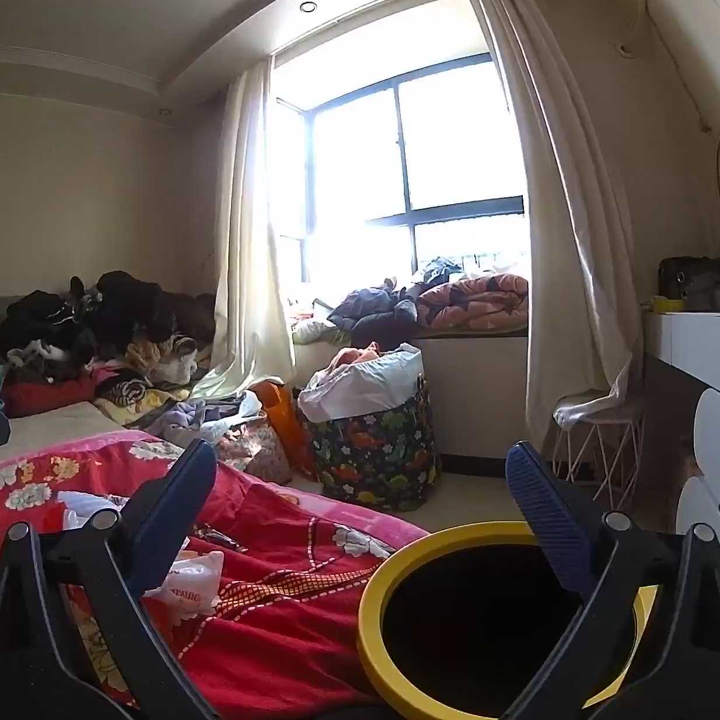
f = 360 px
Does the white bag at (378, 384) have a width larger than 3 in? Write 1 for yes and 0 for no.

1

To place the yellow bin at (462, 615) at the white bag at (378, 384), would a person move it down or up in the picture?

Up

Camera-relative depth: does the white bag at (378, 384) move closer or farther to get to the yellow bin at (462, 615)?

Closer

